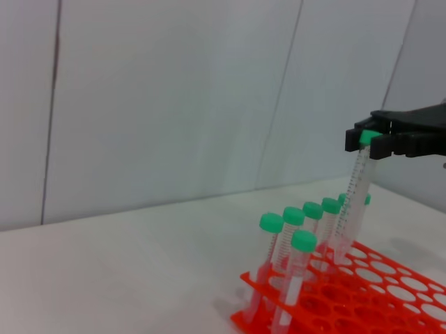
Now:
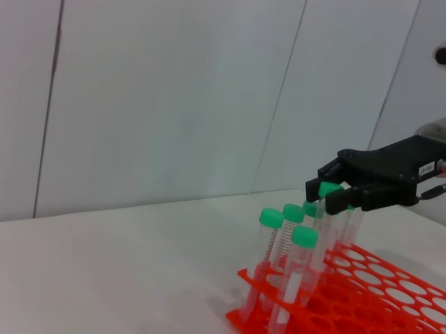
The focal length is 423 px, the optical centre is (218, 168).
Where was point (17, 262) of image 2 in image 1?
[26, 270]
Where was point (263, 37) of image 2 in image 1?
[262, 36]
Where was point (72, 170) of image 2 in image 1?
[77, 176]
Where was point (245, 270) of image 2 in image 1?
[248, 273]
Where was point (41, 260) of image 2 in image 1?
[49, 267]
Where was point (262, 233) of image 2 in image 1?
[263, 237]
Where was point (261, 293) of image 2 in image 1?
[264, 296]
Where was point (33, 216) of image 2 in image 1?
[41, 223]
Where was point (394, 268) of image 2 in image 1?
[396, 264]
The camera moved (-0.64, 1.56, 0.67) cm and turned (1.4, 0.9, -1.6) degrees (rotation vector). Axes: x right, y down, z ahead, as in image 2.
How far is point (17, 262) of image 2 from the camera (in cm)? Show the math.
In image 1: (26, 270)
Lens distortion: small
Corrected for the turn = (26, 270) rotated by (-1.4, -0.9, 1.6) degrees = (14, 276)
Parallax in y = 276 − 262 = 14 px
Pixels from centre = 276 − 168 = 108 px
Depth = (focal length × move down − pixels from centre × move ahead) / parallax = (423 × 1.56 − 108 × 0.67) / 14 = (659.88 − 72.36) / 14 = 587.52 / 14 = 42.0 cm
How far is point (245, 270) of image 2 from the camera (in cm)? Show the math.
In image 1: (248, 273)
Lens distortion: small
Corrected for the turn = (248, 273) rotated by (-1.4, -0.9, 1.6) degrees = (238, 285)
Parallax in y = 285 − 270 = 15 px
Pixels from centre = 285 − 168 = 117 px
Depth = (focal length × move down − pixels from centre × move ahead) / parallax = (423 × 1.56 − 117 × 0.67) / 15 = (659.88 − 78.39) / 15 = 581.49 / 15 = 38.8 cm
